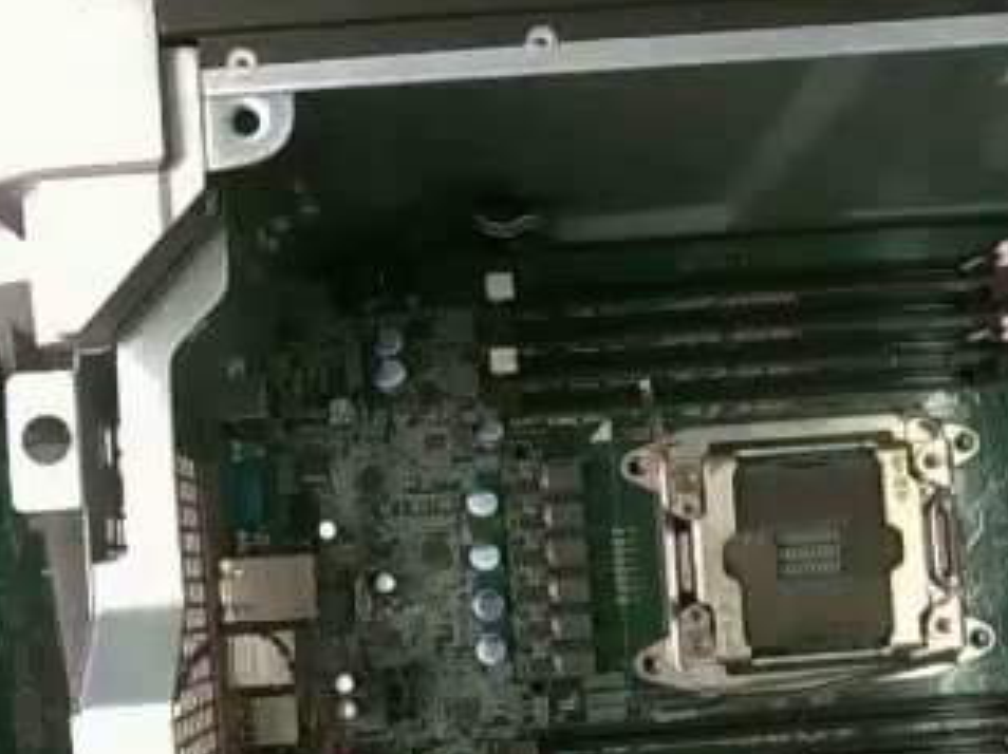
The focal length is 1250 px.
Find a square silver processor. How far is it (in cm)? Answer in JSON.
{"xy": [806, 527], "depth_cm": 35.5}
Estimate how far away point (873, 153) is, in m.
0.298
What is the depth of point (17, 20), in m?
0.206
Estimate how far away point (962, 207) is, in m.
0.350
